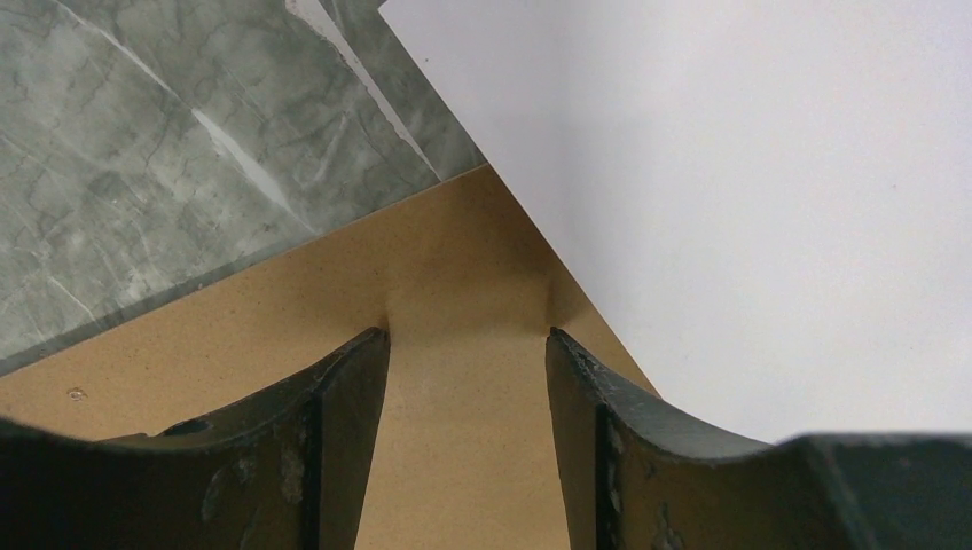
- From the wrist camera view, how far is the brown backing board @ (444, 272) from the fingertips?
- 0.8 inches.
